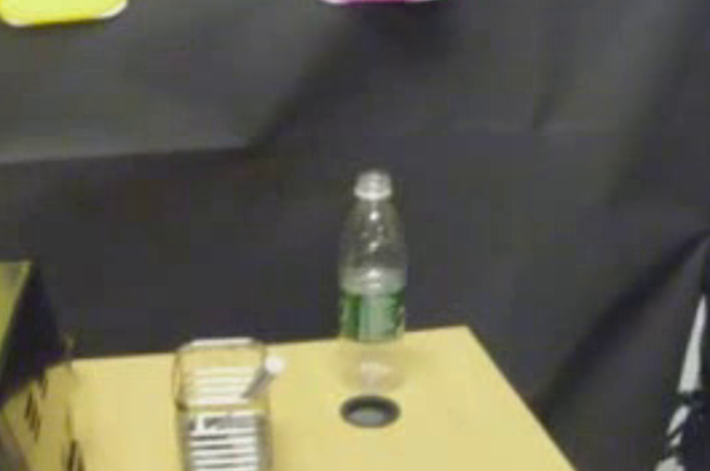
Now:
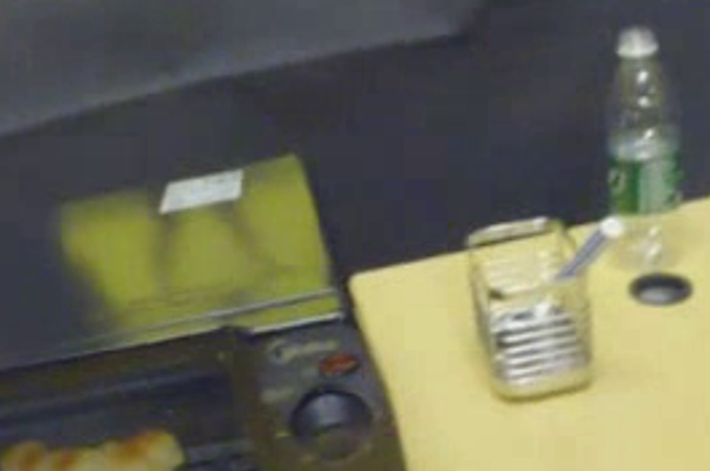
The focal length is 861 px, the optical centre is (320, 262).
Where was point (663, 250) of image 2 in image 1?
[389, 373]
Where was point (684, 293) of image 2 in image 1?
[390, 417]
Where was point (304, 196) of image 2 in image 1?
[11, 301]
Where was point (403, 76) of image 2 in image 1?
[185, 176]
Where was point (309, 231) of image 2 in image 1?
out of view
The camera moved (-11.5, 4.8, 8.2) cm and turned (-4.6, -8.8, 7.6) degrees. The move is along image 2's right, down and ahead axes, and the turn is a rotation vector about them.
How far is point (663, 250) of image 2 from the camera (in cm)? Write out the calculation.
Match in image 1: (389, 373)
Lens distortion: too large to triangulate
Estimated depth ≈ 72.5 cm
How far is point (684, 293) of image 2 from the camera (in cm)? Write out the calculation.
Match in image 1: (390, 417)
Lens distortion: too large to triangulate
Estimated depth ≈ 67.5 cm
